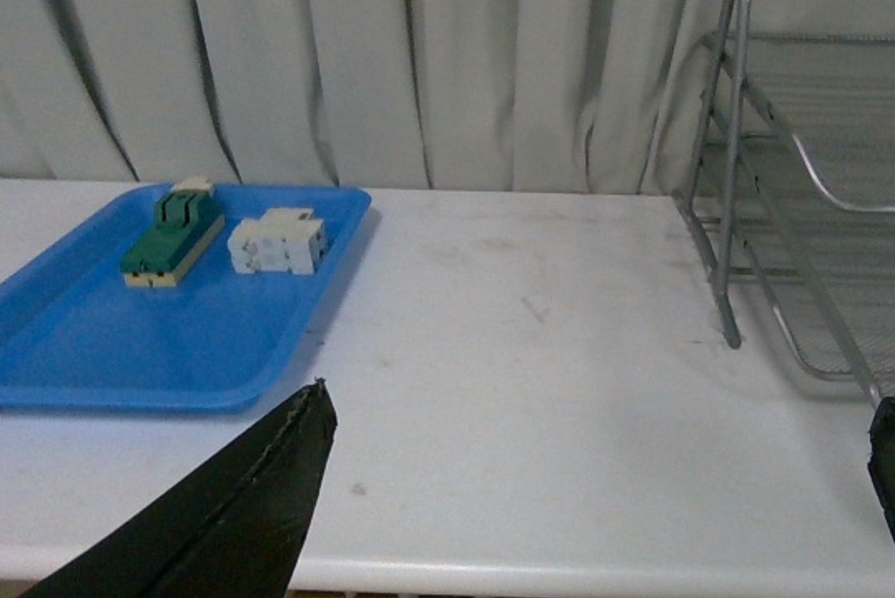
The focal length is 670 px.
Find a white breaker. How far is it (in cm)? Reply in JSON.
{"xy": [286, 240], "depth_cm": 60.7}
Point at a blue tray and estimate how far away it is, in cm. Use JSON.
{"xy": [87, 340], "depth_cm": 53.8}
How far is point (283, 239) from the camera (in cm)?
60.7
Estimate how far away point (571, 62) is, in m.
0.667
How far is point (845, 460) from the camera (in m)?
0.435
